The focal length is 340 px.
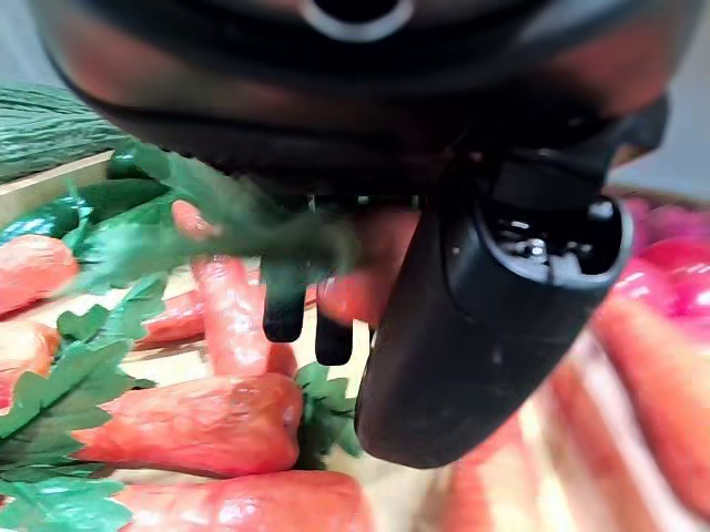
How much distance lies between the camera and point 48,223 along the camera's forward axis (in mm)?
238

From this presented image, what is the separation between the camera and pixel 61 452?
0.12 metres

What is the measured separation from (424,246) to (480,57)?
0.088 ft

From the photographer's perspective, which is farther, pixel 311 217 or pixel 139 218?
pixel 139 218

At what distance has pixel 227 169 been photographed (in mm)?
65

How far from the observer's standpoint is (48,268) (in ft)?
0.66

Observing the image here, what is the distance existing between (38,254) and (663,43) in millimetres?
284

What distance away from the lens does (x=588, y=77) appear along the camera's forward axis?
1.66 inches

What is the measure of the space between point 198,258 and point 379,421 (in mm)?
80

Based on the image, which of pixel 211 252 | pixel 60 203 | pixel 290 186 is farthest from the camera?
pixel 60 203

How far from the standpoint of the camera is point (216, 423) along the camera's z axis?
115mm

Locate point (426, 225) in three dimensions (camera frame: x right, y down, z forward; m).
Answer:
(0.009, -0.009, 0.057)

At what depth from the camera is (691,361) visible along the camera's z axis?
0.406 ft

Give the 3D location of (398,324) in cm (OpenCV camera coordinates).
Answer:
(0.5, 0.8, 6.4)

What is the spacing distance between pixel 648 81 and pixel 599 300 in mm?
30

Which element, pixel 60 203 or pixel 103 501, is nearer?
pixel 103 501

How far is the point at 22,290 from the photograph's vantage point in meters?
0.19

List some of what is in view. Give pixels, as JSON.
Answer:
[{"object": "carrot", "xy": [373, 277]}]
